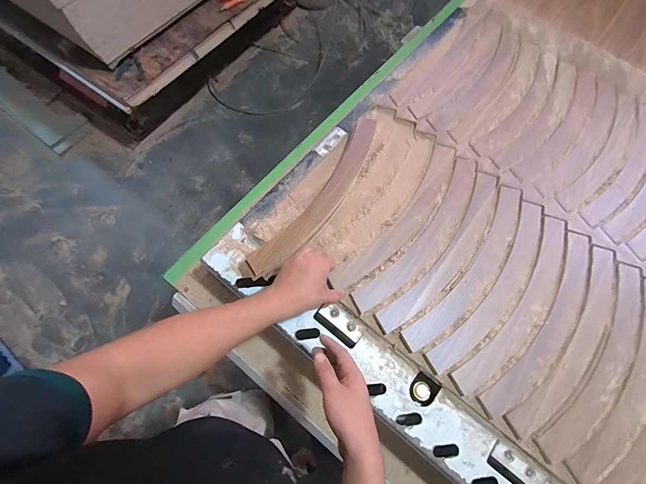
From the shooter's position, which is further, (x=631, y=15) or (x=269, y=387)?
(x=631, y=15)

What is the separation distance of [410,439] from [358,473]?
0.821ft

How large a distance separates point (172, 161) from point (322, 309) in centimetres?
141.8

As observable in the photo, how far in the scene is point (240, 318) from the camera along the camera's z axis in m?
0.485

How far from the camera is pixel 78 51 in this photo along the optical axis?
140.9cm

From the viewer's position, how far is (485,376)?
24.12 inches

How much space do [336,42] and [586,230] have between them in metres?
1.903

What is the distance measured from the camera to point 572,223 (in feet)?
2.428

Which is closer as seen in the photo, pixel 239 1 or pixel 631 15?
pixel 631 15

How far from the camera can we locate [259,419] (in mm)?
673

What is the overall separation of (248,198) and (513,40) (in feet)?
2.844

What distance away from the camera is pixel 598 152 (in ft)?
2.657

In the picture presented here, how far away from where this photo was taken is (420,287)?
66.8 cm

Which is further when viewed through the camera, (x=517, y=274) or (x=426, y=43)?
(x=426, y=43)

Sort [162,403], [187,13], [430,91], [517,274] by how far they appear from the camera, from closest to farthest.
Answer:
1. [517,274]
2. [430,91]
3. [162,403]
4. [187,13]

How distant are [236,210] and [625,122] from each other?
3.345ft

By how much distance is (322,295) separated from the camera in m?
0.579

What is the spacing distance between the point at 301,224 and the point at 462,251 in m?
0.345

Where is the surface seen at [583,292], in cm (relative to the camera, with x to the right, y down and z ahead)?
(54.0, 10.4, 68.6)

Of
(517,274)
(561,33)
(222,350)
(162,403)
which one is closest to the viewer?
(222,350)

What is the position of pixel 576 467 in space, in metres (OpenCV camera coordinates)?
(0.442, 0.394, 0.577)

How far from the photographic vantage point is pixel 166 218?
1616 mm

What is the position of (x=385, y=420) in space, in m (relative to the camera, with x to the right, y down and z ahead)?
(0.114, 0.325, 0.604)
